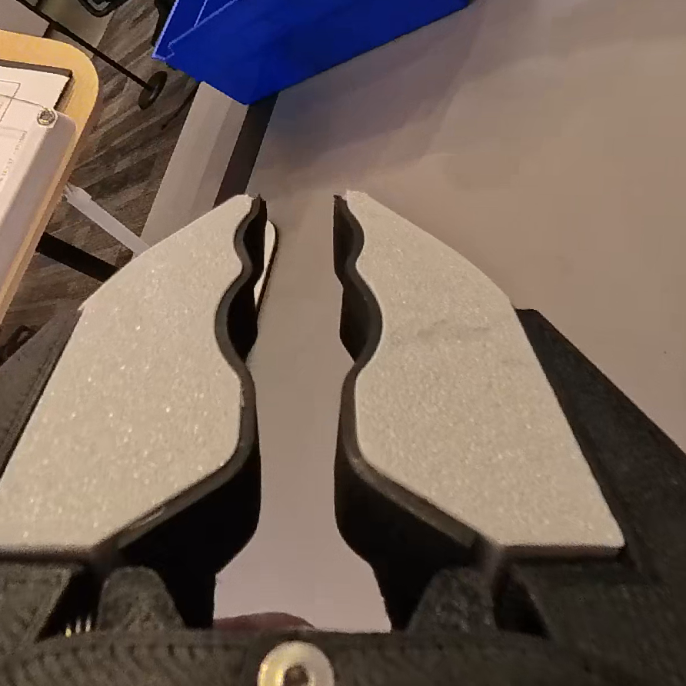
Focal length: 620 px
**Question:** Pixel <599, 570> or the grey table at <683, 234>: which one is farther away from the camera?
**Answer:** the grey table at <683, 234>

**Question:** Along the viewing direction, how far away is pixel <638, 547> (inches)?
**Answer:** 2.7 in

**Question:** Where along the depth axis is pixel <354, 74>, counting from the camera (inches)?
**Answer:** 18.5 in

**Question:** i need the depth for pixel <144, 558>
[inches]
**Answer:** 2.6 in

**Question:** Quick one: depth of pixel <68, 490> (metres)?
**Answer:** 0.069 m

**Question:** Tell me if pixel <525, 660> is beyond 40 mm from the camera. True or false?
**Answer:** true

